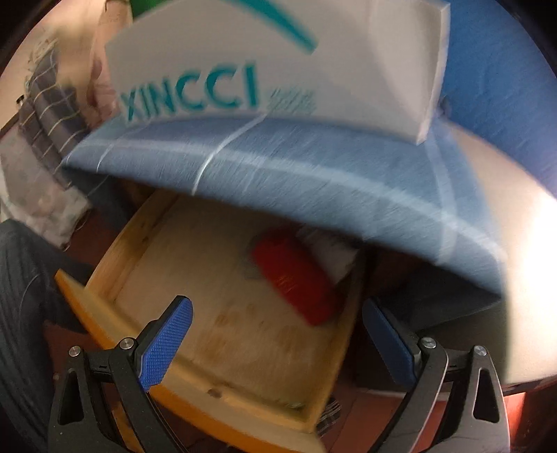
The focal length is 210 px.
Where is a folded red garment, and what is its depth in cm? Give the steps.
Pixel: (296, 279)
Edge pixels: (278, 292), (316, 259)
Size in the image = sqrt((316 - 278)^2 + (292 - 259)^2) = 50 px
Real size: about 6.3 cm
Distance from the camera = focal length * real size / size in the image = 210 * 6.3 / 50 = 26.5 cm
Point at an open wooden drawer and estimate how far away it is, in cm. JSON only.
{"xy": [223, 394], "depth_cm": 16.4}
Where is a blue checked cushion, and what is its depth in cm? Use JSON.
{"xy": [313, 185], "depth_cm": 9.3}
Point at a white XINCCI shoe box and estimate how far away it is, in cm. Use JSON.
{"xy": [279, 63], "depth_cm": 10.8}
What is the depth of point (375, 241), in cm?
8.5
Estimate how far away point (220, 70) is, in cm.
12.0
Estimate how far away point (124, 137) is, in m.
0.152
